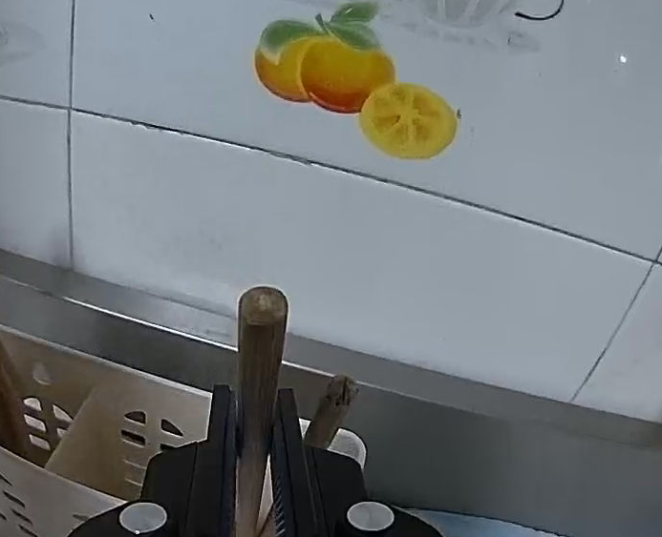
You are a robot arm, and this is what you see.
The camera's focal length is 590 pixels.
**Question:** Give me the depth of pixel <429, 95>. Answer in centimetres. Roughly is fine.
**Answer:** approximately 26 centimetres

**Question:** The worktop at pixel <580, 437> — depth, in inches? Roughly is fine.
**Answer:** approximately 13 inches

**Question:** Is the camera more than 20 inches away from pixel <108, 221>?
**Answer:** no

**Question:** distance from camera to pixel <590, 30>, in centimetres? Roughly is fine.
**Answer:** approximately 23 centimetres

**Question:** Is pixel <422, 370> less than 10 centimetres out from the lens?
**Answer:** no

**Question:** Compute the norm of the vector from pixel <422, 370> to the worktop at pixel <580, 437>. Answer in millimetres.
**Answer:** approximately 112 millimetres

